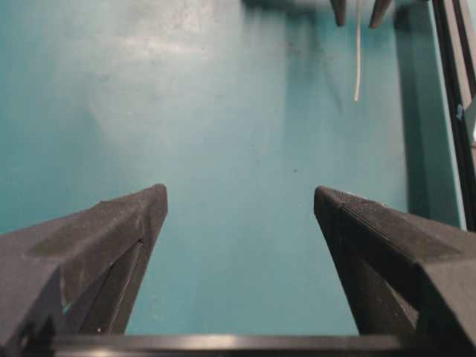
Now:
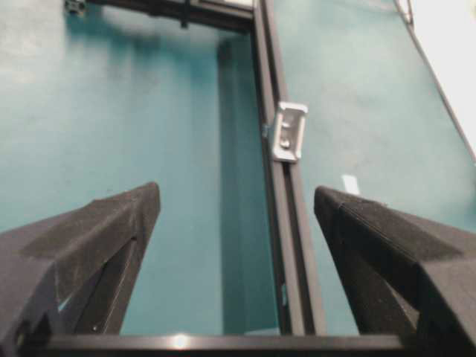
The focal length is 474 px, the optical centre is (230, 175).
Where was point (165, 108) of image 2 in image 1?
[343, 84]
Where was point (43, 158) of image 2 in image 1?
[229, 136]
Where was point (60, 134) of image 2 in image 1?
[243, 111]
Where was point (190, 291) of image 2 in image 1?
hidden
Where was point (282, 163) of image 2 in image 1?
out of view
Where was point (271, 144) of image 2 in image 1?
[470, 128]
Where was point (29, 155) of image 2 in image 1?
[216, 133]
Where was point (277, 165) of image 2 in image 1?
[475, 150]
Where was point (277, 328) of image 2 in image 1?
hidden
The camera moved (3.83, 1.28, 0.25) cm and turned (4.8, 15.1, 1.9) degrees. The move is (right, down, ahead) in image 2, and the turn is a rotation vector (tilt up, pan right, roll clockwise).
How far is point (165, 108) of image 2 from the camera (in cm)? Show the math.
Same point in image 1: (343, 84)
Lens distortion: small
Without the rotation = (343, 84) rotated by (-4.8, -15.1, -1.9) degrees = (213, 125)
Shift in x = 213 - 165 = 48 px
Pixels from centre = 213 - 230 = -17 px
Depth = (focal length · move right - pixels from centre · move ahead) / shift = (474 · 3.83 - (-17) · 0.25) / 48 = (1815.42 - (-4.25)) / 48 = 1819.67 / 48 = 37.9 cm
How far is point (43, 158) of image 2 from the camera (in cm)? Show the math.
Same point in image 1: (229, 136)
Lens distortion: small
Without the rotation = (229, 136) rotated by (-4.8, -15.1, -1.9) degrees = (101, 178)
Shift in x = 101 - 43 = 58 px
Pixels from centre = 101 - 230 = -129 px
Depth = (focal length · move right - pixels from centre · move ahead) / shift = (474 · 3.83 - (-129) · 0.25) / 58 = (1815.42 - (-32.25)) / 58 = 1847.67 / 58 = 31.9 cm
